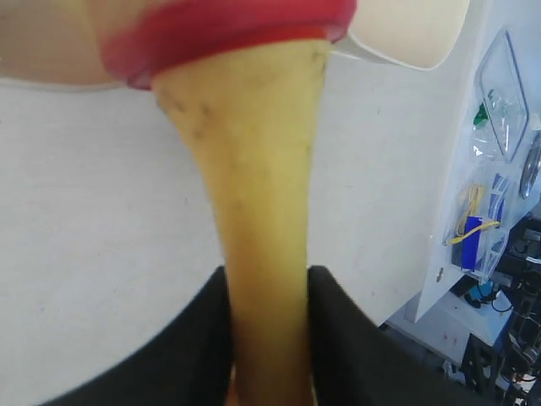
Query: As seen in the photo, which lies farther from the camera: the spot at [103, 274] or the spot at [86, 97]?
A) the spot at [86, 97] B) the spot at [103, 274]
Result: B
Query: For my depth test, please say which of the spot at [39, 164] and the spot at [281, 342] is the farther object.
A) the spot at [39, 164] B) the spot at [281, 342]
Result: A
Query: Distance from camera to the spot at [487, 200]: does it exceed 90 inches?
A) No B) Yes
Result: A
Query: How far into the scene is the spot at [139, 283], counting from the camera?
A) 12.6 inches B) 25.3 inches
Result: A
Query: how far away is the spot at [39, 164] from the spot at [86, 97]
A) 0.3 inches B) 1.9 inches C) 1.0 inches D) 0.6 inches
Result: B
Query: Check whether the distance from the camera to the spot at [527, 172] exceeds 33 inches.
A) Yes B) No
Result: A
